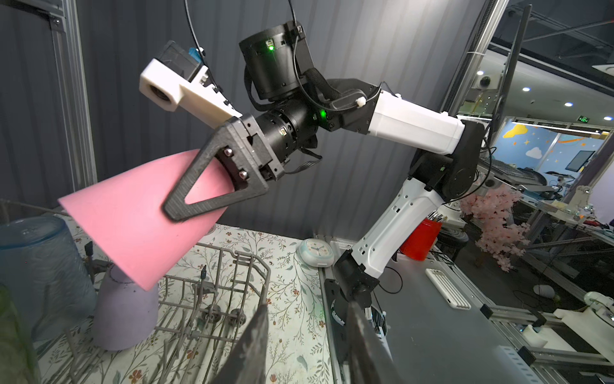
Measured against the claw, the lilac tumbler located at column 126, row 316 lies left.
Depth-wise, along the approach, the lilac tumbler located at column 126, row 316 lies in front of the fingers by 132 mm.
